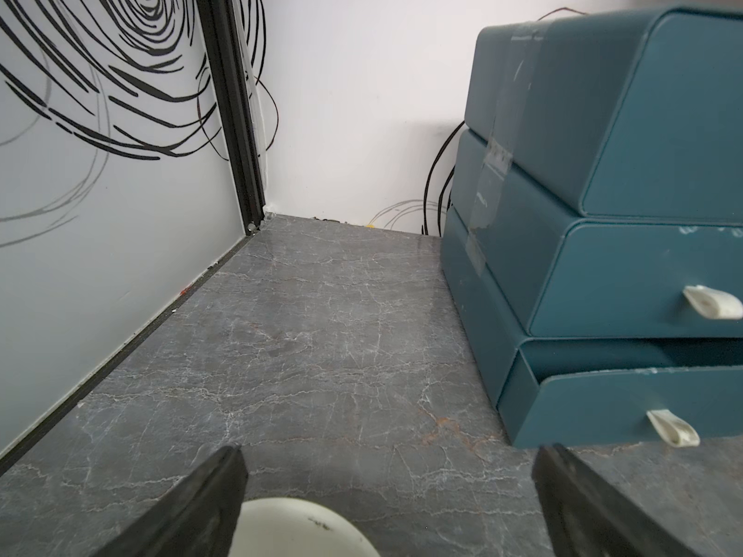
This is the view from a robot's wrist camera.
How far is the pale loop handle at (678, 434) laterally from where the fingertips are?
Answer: 17.4 cm to the right
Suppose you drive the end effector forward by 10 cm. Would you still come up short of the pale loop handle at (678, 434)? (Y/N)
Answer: N
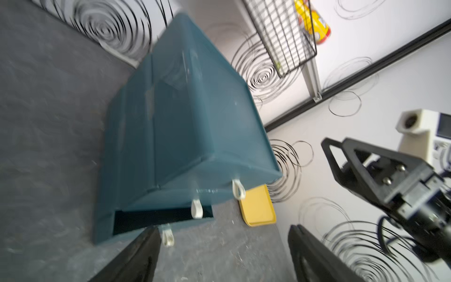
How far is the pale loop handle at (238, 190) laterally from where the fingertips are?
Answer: 1.9 cm to the right
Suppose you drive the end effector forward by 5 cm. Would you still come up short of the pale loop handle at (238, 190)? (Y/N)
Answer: Y
